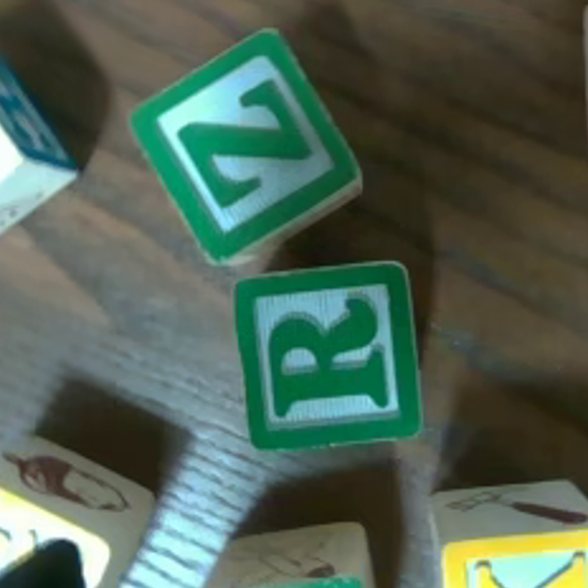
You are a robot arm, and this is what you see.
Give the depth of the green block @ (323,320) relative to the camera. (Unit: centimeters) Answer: ~13.8 cm.
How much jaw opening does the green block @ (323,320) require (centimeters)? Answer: ~2.8 cm.
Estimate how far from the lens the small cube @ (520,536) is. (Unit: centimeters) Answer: ~14.0 cm.
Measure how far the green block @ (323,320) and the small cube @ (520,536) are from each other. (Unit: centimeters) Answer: ~5.0 cm.
